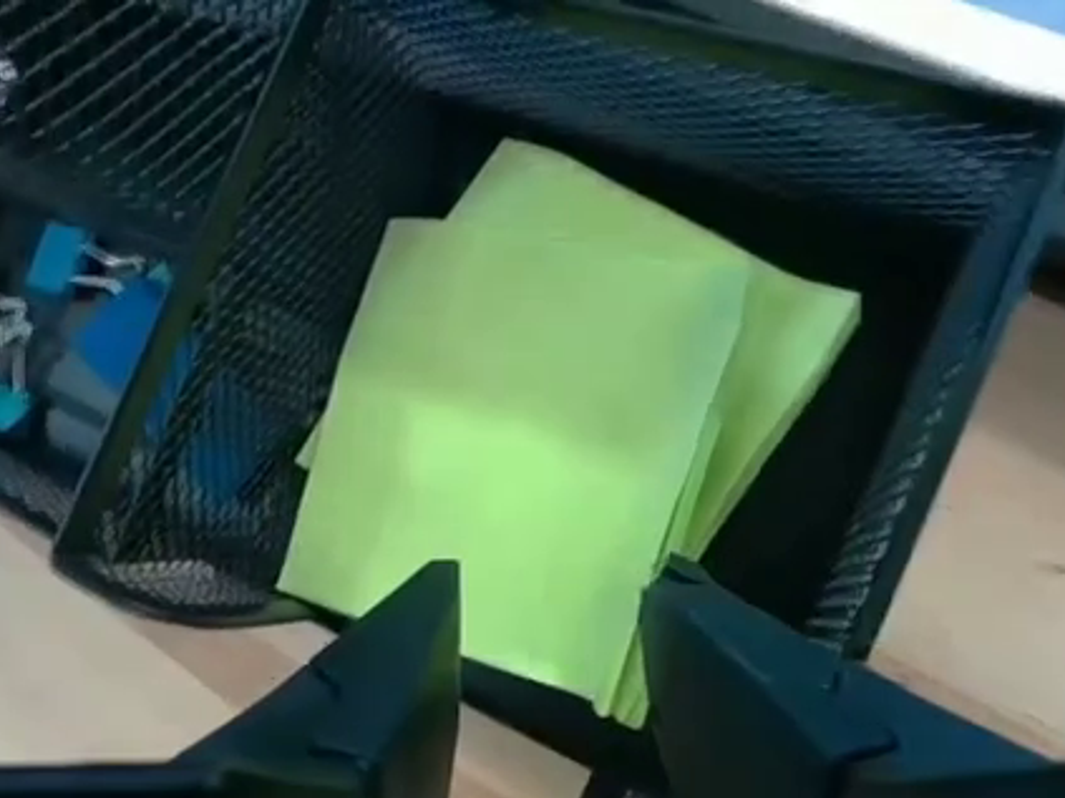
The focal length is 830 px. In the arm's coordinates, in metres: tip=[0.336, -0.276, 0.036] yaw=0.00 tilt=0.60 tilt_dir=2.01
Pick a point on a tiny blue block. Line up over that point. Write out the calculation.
Tiny blue block: at (56, 258)
Going straight down, the gripper lands at: (606, 598)
Gap right in the picture ≈ -0.119 m
Gap up in the picture ≈ 0.074 m
Picture right, in the arm's axes = (cos(yaw), sin(yaw)) = (cos(0.00), sin(0.00)) = (1.000, 0.000)
Picture up, in the arm's axes = (-sin(yaw), cos(yaw)) = (0.000, 1.000)
Move = gap right × picture right + gap up × picture up = -0.119 × (1.000, 0.000) + 0.074 × (0.000, 1.000) = (-0.119, 0.074) m
Goal = tip + move = (0.336, -0.276) + (-0.119, 0.074) = (0.217, -0.202) m
Length of the move = √((-0.119)² + 0.074²) = 0.140 m
Lined up before the move (within 0.02 m)? 0.140 ≥ 0.02, so no
